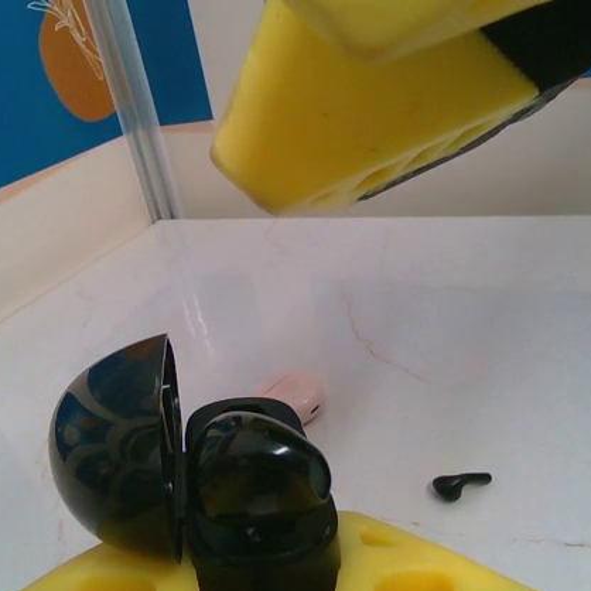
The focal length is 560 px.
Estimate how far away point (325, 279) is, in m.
0.568
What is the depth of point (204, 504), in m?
0.078
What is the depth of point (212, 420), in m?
0.087
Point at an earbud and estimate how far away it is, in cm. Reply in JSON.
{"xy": [300, 389], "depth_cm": 38.5}
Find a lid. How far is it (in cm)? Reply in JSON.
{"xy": [115, 441], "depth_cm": 7.4}
